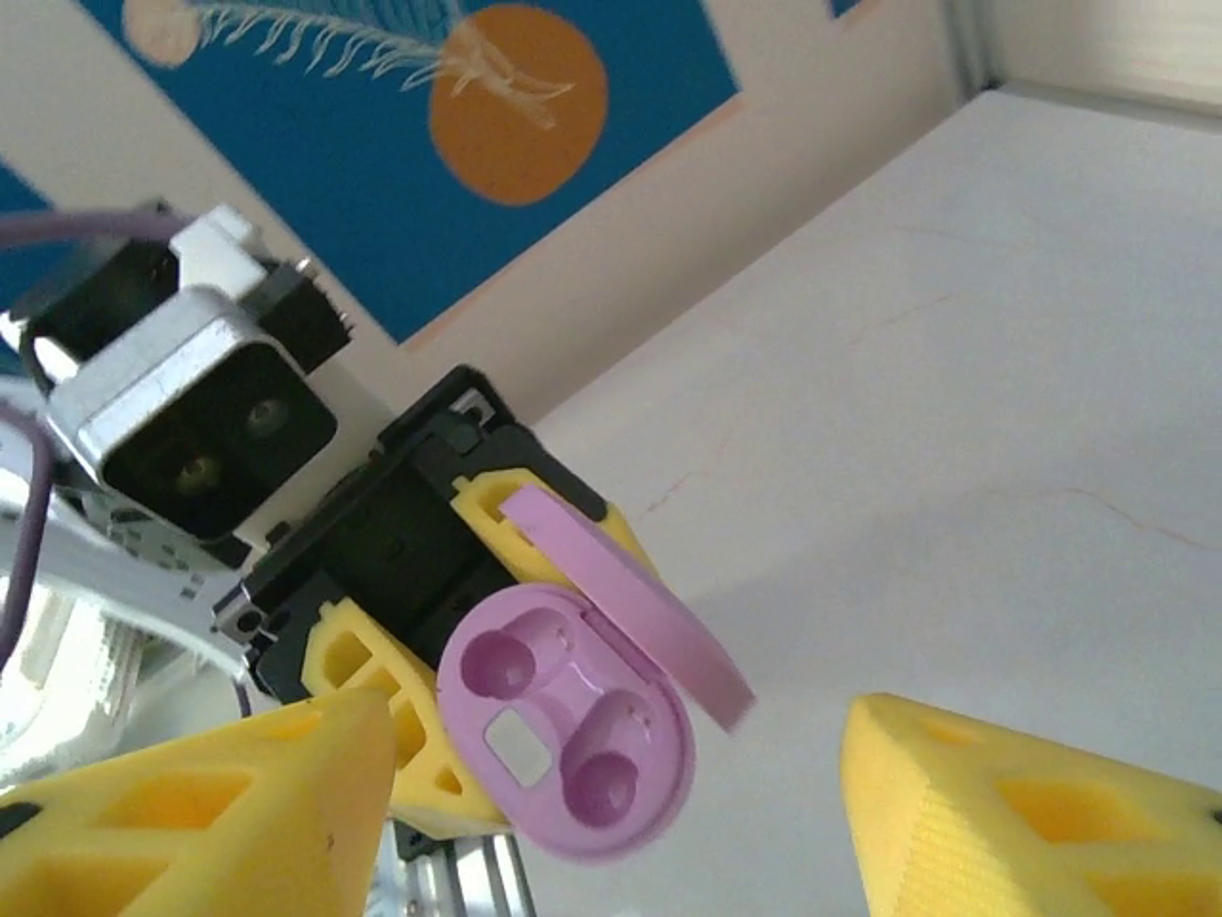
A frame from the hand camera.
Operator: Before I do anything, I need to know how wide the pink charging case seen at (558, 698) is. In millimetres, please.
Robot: 56 mm
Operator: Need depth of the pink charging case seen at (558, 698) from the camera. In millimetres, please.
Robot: 147 mm
